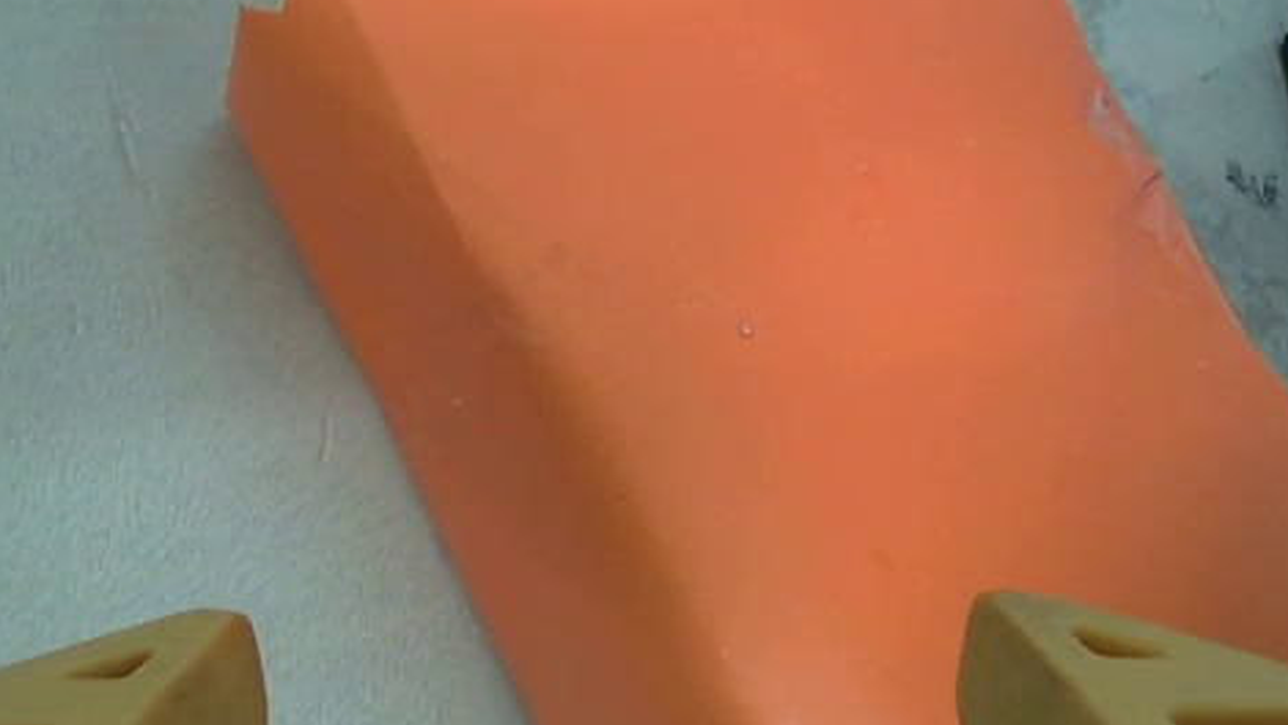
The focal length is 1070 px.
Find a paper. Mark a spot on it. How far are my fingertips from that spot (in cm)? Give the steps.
Where the fingertips would meet: at (602, 647), depth: about 9.4 cm
Paper: at (825, 350), depth: about 16.3 cm
Ahead = object depth - fingertip depth = 16.3 - 9.4 = 6.9 cm
Right of the fingertips: about 3.4 cm
Down from the fingertips: about -2.0 cm
Straight-line distance = sqrt(ahead^2 + right^2 + down^2) = sqrt(6.9^2 + 3.4^2 + (-2.0)^2) = 7.9 cm
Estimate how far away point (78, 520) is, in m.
0.174
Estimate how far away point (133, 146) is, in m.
0.197
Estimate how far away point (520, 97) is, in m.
0.155
